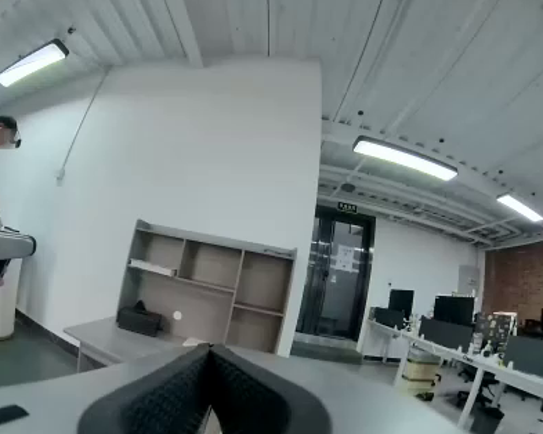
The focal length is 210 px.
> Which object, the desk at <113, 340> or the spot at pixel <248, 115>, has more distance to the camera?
spot at pixel <248, 115>
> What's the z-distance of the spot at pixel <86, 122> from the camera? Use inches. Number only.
52.0
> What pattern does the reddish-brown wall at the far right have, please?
It has a brick pattern.
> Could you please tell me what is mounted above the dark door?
A small dark sign with light markings.
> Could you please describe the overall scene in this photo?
This is an indoor office-like room with white walls, a white ceiling and bright rectangular lights. A desk with a shelf unit stands near the middle, with a dark door behind it and more desks with monitors on the right. Black gripper fingers are visible at the bottom edge.
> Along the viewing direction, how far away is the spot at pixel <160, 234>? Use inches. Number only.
40.1
